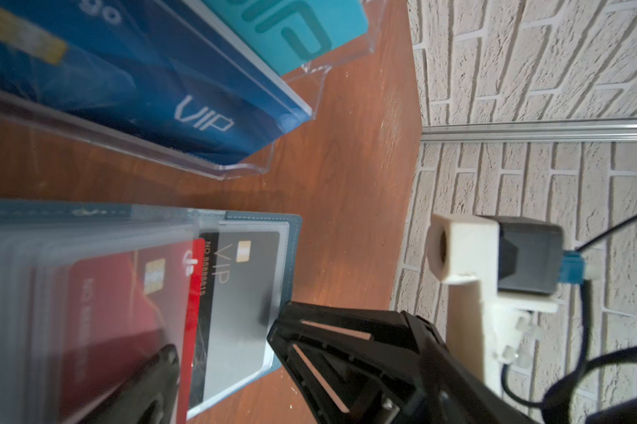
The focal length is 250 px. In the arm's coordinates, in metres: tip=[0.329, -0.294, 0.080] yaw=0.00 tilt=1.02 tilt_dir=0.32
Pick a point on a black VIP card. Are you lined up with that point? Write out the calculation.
Black VIP card: at (240, 263)
Where the gripper would land, going straight down: (211, 314)
Offset right in the picture ≈ 0.019 m
Offset up in the picture ≈ 0.019 m
Picture right, in the arm's axes = (cos(yaw), sin(yaw)) = (cos(0.00), sin(0.00)) = (1.000, 0.000)
Picture up, in the arm's axes = (-sin(yaw), cos(yaw)) = (0.000, 1.000)
Move = offset right * picture right + offset up * picture up = 0.019 * (1.000, 0.000) + 0.019 * (0.000, 1.000) = (0.019, 0.019) m
Goal = tip + move = (0.329, -0.294) + (0.019, 0.019) = (0.348, -0.275) m
Length of the move = sqrt(0.019^2 + 0.019^2) = 0.027 m
Lined up (within 0.02 m)? 0.027 >= 0.02, so no
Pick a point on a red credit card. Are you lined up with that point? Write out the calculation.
Red credit card: at (128, 289)
Where the gripper would land, going straight down: (211, 314)
Offset right in the picture ≈ -0.036 m
Offset up in the picture ≈ 0.030 m
Picture right, in the arm's axes = (cos(yaw), sin(yaw)) = (cos(0.00), sin(0.00)) = (1.000, 0.000)
Picture up, in the arm's axes = (-sin(yaw), cos(yaw)) = (0.000, 1.000)
Move = offset right * picture right + offset up * picture up = -0.036 * (1.000, 0.000) + 0.030 * (0.000, 1.000) = (-0.036, 0.030) m
Goal = tip + move = (0.329, -0.294) + (-0.036, 0.030) = (0.293, -0.264) m
Length of the move = sqrt((-0.036)^2 + 0.030^2) = 0.047 m
Lined up (within 0.02 m)? 0.047 >= 0.02, so no
